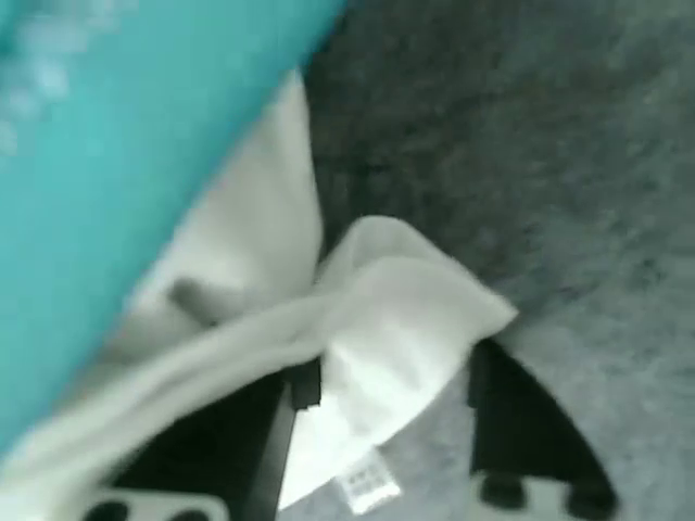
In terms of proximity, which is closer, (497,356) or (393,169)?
(393,169)

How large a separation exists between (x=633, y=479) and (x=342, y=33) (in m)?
0.130

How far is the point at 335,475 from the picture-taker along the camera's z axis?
134mm

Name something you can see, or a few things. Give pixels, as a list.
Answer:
- white cloth (381, 338)

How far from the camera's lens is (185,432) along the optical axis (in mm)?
116

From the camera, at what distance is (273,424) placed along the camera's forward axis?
123 millimetres

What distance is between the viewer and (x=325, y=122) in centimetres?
9.6

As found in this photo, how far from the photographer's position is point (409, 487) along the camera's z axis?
130mm

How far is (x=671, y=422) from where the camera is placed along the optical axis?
4.76 inches

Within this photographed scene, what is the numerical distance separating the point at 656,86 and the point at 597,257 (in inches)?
1.38

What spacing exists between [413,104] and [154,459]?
0.305 ft

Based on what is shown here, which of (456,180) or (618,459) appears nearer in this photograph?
(456,180)

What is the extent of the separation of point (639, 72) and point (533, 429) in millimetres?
80

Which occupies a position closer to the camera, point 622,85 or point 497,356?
point 622,85

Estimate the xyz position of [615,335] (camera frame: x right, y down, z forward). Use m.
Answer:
(0.061, 0.017, 0.112)

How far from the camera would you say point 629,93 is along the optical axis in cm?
9.4

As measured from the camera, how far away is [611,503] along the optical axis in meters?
0.094

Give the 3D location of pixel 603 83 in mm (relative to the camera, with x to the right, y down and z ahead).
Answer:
(49, -34, 94)
